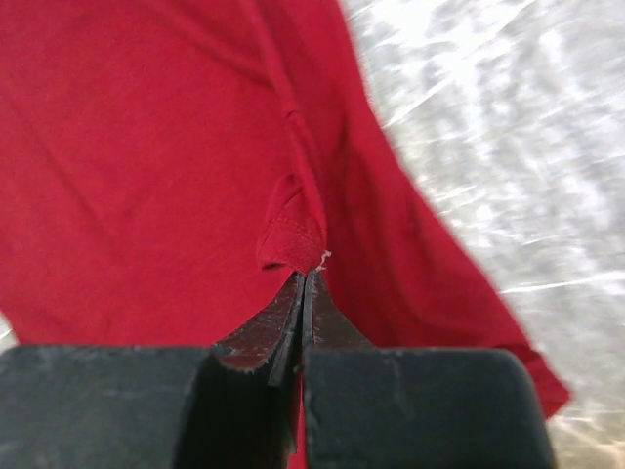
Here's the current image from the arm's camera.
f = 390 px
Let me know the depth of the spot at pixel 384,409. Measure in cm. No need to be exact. Around 3 cm.
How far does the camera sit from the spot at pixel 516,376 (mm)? Around 33 mm.
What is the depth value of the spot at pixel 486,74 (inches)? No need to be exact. Around 10 in.
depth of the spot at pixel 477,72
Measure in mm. Around 247 mm.
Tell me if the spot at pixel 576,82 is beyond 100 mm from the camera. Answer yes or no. Yes.
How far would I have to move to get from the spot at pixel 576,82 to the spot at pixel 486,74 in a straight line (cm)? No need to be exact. Around 5 cm.
